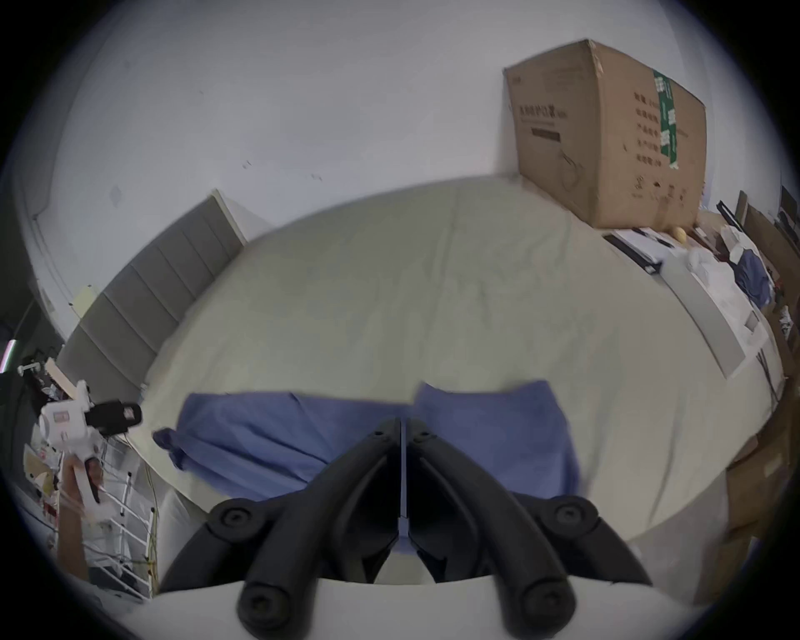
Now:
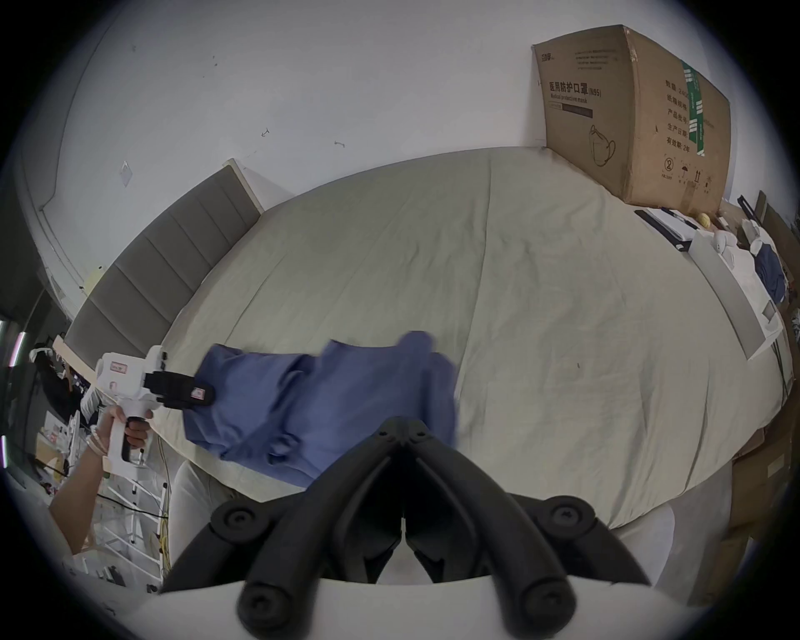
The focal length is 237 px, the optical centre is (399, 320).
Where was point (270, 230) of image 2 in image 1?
[249, 263]
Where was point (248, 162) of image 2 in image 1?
[230, 192]
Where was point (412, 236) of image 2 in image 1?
[375, 279]
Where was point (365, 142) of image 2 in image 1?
[341, 175]
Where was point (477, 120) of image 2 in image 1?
[449, 149]
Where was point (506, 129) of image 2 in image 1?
[478, 157]
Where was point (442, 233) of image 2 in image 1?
[403, 275]
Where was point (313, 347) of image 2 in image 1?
[280, 388]
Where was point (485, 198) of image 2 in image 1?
[449, 235]
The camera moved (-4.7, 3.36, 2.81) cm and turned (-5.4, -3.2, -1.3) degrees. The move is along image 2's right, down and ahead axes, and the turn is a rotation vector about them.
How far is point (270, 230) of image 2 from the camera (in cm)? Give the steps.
In image 1: (249, 263)
Lens distortion: too large to triangulate
Estimated depth ≈ 79.4 cm
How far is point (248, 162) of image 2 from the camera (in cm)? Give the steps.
In image 1: (230, 192)
Lens distortion: too large to triangulate
Estimated depth ≈ 89.8 cm
